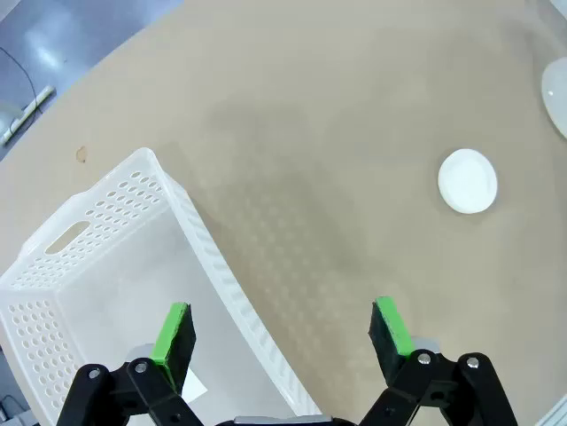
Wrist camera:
Depth-wise, of the spot at pixel (151, 81) and the cap at (466, 181), the nearer is the cap at (466, 181).
The vector from the spot at pixel (151, 81) to the cap at (466, 181) has a length of 30.7 centimeters.
Judging by eye, the spot at pixel (475, 218) is 23.8 centimeters from the camera.
Measured from the camera, the farther of the spot at pixel (15, 189) and the spot at pixel (38, 47) is the spot at pixel (38, 47).
Between the spot at pixel (368, 114) and the spot at pixel (15, 189), the distance is 40.2 centimeters.
The camera is separated from the spot at pixel (438, 95) by 25.5 centimeters.
The spot at pixel (395, 129) lies at roughly 25.5 centimeters from the camera.
From the viewpoint of this photo, the spot at pixel (368, 114) is 25.9 centimeters away.
